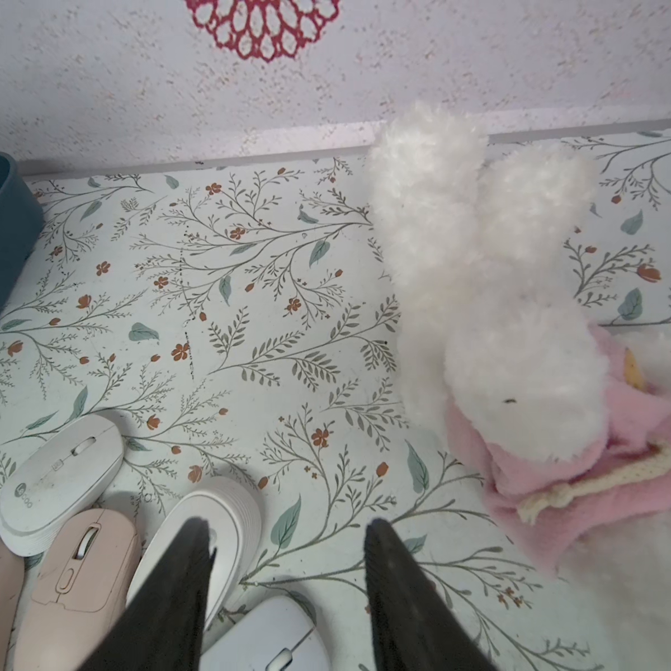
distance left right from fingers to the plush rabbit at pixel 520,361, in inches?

Roughly 3.0 inches to the right.

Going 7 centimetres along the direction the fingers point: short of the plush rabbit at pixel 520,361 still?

no

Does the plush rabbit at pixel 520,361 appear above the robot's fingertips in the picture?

Yes.

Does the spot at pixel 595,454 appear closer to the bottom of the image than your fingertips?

No.

